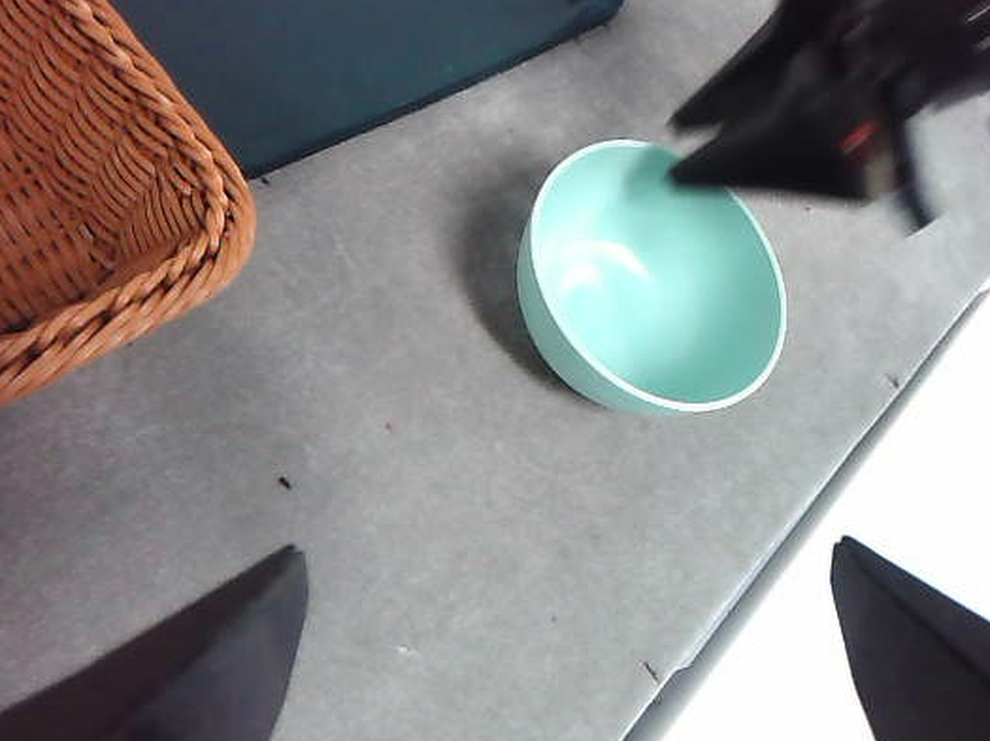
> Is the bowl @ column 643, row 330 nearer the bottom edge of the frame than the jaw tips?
No.
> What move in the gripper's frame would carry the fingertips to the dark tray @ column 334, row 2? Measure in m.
You'd move 0.107 meters to the left, 0.086 meters up and 0.309 meters forward.
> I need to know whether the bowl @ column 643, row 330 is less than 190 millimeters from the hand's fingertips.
No
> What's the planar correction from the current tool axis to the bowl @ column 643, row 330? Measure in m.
In the tool frame, pointing the fingers straight at the bowl @ column 643, row 330 calls for a shift of 0.032 meters to the right and 0.054 meters down.
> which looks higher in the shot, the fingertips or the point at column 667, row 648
In the shot, the fingertips appear higher than the point at column 667, row 648.
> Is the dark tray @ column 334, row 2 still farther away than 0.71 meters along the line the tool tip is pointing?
No
